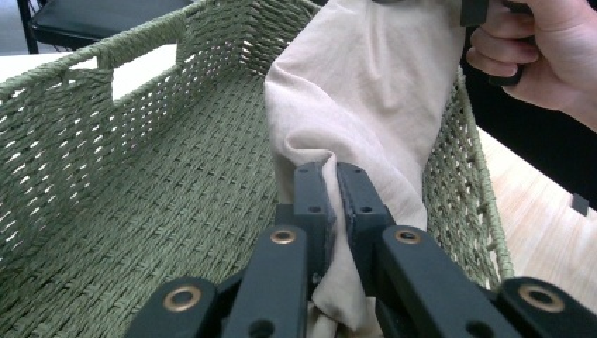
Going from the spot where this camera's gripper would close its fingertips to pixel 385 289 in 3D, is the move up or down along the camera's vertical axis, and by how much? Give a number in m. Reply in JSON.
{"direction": "down", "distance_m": 0.022}

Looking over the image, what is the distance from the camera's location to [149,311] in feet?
0.174

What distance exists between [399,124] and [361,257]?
6.07 inches

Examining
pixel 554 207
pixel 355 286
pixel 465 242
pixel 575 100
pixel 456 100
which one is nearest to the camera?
pixel 355 286

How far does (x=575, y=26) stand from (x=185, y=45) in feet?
0.941

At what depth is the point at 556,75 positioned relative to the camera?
0.745ft

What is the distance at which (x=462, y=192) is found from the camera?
22.5 cm

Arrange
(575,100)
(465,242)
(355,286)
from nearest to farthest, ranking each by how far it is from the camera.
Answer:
(355,286) < (465,242) < (575,100)

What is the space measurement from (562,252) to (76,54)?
0.509m

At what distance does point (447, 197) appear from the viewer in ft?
0.804

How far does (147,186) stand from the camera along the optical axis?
0.859 ft

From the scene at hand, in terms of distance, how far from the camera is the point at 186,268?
0.227 m

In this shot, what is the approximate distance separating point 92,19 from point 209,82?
725 mm

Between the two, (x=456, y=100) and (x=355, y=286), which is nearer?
(x=355, y=286)

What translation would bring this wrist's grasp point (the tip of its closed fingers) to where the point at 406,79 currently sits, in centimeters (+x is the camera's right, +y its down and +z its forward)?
(6.7, -7.1, 10.4)

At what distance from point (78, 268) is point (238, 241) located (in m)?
0.111

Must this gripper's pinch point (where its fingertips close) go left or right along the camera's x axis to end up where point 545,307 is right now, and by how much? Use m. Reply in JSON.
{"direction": "right", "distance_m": 0.034}

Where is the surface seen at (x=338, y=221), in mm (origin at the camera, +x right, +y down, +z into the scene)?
(12, 16, 90)

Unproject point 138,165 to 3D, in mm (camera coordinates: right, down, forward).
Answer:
(-143, -3, 272)

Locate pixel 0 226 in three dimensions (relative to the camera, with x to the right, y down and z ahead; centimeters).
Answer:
(-16.7, 3.2, 17.0)

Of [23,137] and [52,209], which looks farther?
[52,209]

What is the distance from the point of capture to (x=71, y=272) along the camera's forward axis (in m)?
0.203

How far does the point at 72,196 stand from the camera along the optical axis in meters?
0.219

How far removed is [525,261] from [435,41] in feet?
0.892

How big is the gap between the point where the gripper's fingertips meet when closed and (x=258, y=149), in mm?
226

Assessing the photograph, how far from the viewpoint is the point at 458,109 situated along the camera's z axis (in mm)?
281
